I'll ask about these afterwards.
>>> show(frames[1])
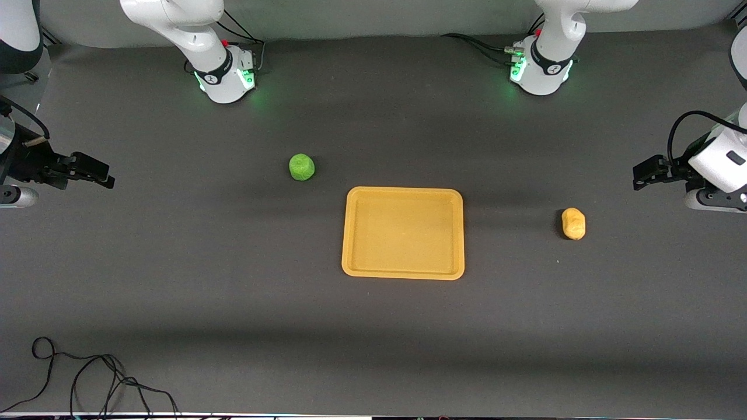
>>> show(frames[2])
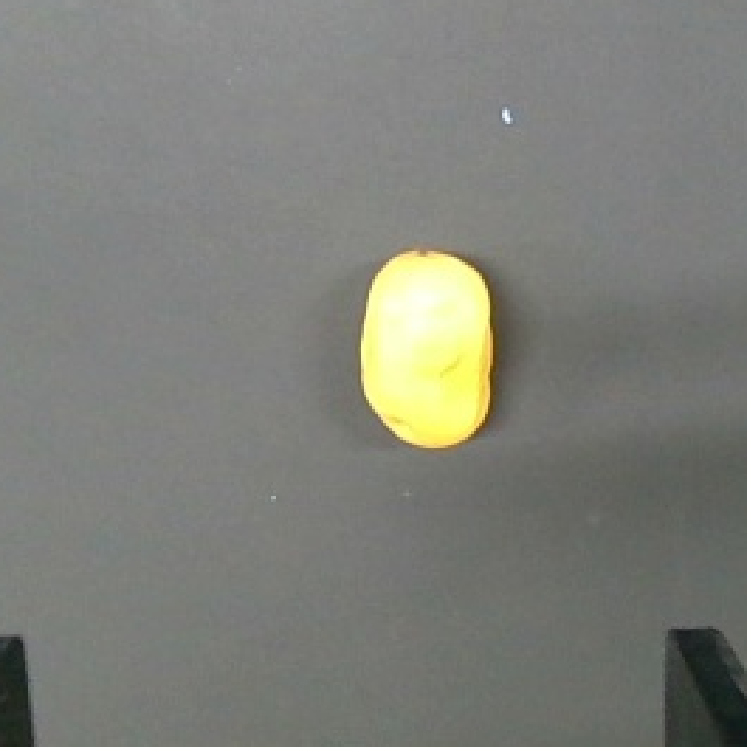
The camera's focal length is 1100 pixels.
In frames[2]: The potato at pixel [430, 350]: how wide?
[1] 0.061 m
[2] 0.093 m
1

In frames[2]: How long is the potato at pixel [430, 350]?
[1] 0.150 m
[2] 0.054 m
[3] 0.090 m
3

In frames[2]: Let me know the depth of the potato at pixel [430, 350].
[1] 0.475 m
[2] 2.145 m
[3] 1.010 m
1

